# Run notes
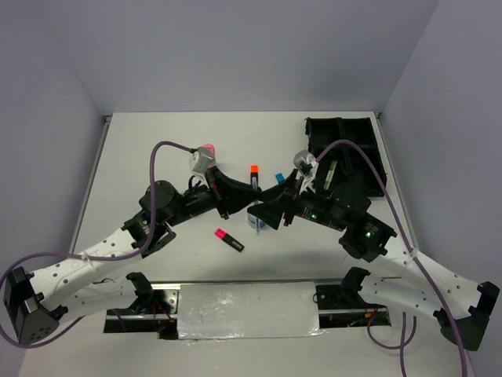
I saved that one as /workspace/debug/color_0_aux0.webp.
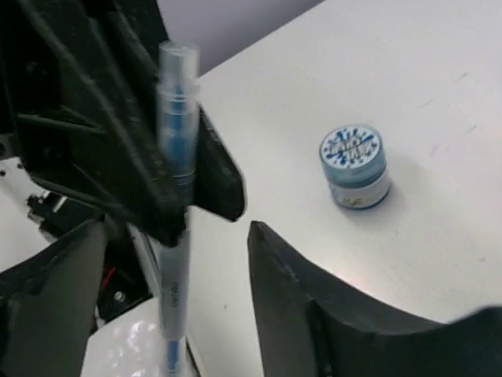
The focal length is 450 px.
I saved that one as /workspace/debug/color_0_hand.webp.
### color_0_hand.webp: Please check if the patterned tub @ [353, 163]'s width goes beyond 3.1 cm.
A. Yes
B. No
A

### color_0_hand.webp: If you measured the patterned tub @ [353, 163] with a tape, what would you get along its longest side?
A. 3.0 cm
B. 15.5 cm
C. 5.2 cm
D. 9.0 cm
D

